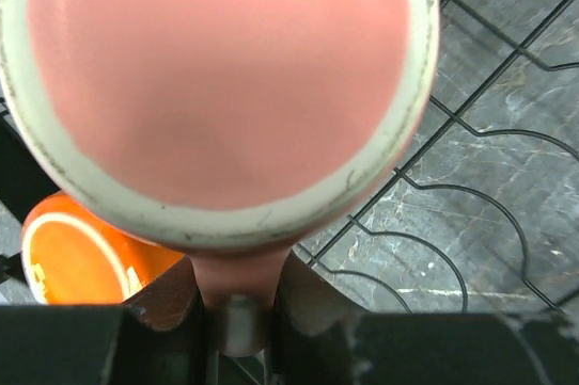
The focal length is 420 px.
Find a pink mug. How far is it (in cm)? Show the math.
Location: (178, 58)
Edges: (13, 115), (420, 115)
Size in pixels = 420 − 13 = 407 px
Physical size ≈ 6.2 cm
Distance from the camera = focal length × physical size / size in pixels = 420 × 6.2 / 407 = 6.4 cm
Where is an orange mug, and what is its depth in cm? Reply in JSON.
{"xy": [81, 260], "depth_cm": 18.9}
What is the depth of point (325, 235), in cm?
25.7
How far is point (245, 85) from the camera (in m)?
0.063
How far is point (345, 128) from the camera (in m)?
0.062
